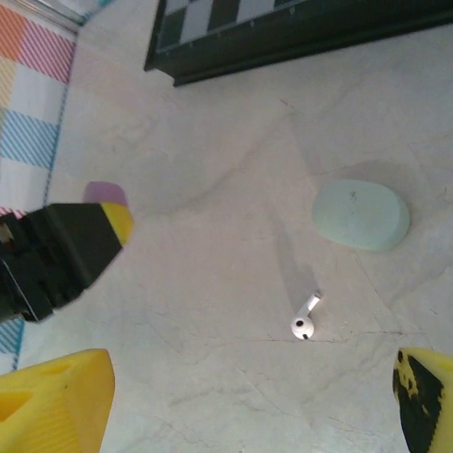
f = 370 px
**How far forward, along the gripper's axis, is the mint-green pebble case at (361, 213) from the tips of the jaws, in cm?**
Looks like 13.4 cm.

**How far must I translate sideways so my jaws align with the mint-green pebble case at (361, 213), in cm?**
6.6 cm right, approximately.

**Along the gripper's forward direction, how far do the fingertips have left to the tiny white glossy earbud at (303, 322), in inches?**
The tiny white glossy earbud at (303, 322): 5.0 in.

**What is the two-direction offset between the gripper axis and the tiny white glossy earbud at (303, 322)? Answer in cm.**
The gripper should go 3.6 cm right and 9.3 cm down.

